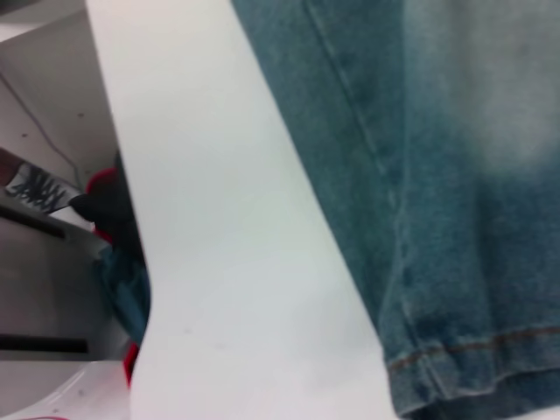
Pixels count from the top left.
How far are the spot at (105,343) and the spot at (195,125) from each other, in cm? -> approximately 49.3 centimeters
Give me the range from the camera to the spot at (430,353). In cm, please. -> approximately 20.3 centimeters
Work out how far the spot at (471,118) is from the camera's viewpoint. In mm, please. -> approximately 232 millimeters
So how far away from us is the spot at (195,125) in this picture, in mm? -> approximately 277 millimeters
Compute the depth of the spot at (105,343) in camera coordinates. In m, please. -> approximately 0.682 meters
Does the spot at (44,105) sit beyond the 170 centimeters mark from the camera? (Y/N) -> N
